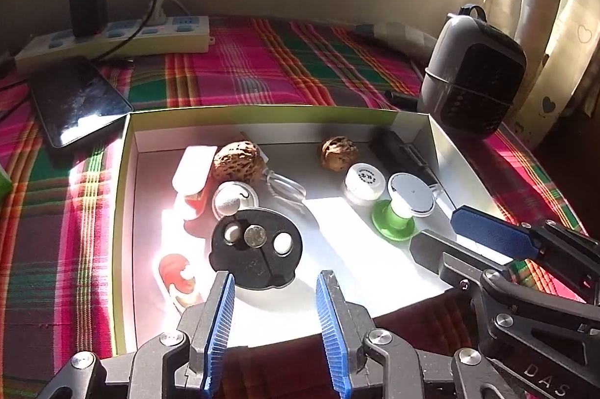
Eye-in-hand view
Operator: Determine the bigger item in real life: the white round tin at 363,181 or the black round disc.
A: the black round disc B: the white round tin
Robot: A
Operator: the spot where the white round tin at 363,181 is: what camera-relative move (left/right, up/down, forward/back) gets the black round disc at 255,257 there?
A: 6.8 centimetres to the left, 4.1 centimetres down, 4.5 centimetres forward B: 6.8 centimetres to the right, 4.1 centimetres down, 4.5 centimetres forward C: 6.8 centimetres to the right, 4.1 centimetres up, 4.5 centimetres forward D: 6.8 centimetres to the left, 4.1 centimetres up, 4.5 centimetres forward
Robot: C
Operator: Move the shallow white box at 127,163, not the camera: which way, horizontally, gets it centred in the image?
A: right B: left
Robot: A
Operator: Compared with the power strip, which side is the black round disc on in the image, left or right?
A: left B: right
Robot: B
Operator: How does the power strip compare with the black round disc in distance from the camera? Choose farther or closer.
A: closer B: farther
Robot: B
